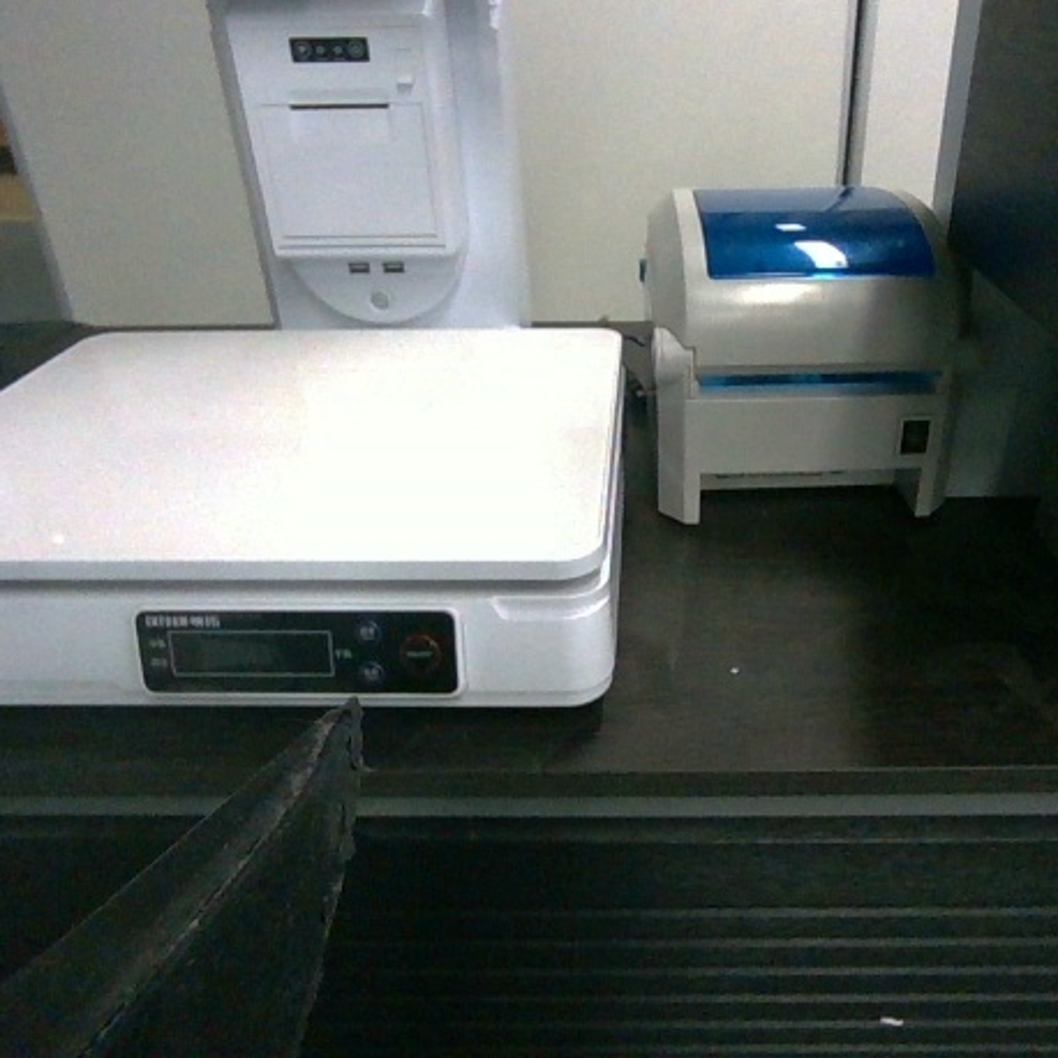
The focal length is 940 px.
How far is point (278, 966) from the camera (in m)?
0.082
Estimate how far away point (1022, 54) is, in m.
0.404
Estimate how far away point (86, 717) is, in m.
0.414
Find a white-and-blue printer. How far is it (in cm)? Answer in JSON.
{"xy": [802, 343], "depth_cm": 50.5}
